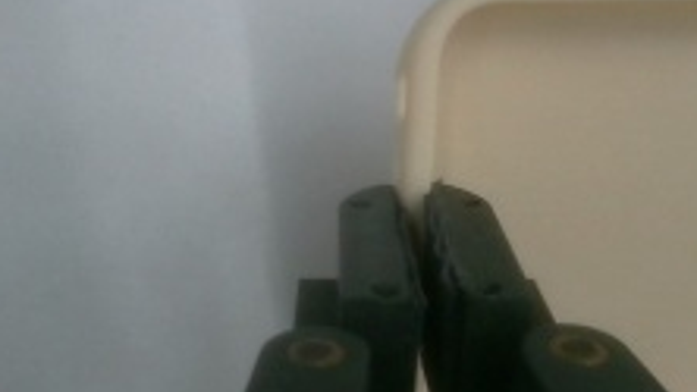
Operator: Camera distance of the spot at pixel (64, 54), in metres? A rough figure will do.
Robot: I'd say 0.13 m.
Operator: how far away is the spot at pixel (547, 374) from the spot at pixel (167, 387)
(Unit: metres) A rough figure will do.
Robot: Around 0.10 m, point to point.
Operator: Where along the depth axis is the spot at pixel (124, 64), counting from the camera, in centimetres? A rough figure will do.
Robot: 14 cm or so.
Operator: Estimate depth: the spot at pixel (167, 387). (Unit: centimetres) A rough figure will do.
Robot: Depth: 14 cm.
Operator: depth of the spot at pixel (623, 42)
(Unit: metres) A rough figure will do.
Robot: I'd say 0.10 m.
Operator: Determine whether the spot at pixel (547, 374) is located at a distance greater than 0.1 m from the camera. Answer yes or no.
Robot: no
